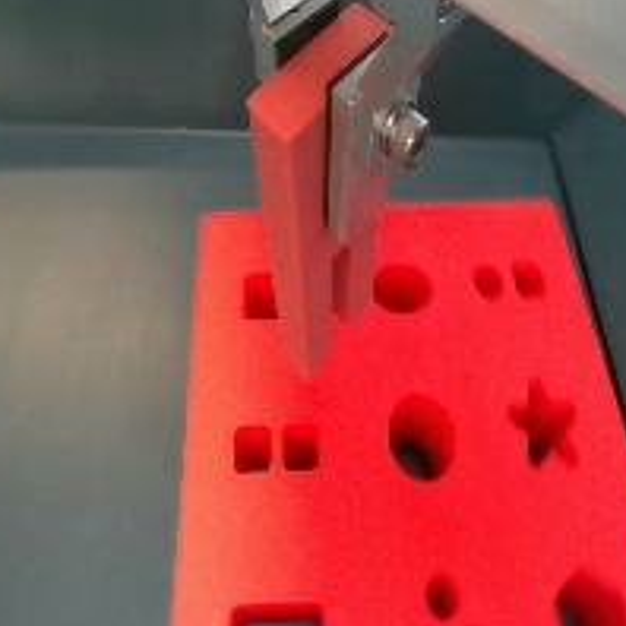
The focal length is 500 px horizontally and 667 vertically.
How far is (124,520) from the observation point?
286mm

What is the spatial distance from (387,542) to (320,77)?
6.85 inches

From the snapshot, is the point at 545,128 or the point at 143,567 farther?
the point at 545,128

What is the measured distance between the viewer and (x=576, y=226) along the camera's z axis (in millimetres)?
372

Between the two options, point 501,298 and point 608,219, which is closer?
point 501,298

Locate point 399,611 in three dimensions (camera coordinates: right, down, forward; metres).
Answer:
(0.039, 0.100, 0.226)

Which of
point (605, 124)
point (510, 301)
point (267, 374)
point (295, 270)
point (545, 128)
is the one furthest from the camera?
point (545, 128)

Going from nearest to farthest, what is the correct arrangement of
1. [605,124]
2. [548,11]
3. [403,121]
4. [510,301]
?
[548,11], [403,121], [510,301], [605,124]

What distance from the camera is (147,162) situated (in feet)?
1.29

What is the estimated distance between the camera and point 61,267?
35.2 cm

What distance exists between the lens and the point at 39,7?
33.8 centimetres

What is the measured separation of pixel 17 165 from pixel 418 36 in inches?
15.38

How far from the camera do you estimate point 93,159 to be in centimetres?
39.2

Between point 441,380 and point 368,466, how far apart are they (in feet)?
0.18

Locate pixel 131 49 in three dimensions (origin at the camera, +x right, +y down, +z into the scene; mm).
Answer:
(-137, -150, 361)

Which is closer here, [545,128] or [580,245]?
[580,245]

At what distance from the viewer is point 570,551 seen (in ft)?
0.78

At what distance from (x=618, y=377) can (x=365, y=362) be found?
0.581ft

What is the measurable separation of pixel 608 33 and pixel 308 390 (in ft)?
0.71

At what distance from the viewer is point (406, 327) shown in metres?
0.28

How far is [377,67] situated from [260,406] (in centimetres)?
17.5

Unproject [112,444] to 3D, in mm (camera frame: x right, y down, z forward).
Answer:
(-123, 60, 303)

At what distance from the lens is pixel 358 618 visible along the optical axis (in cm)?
22.5
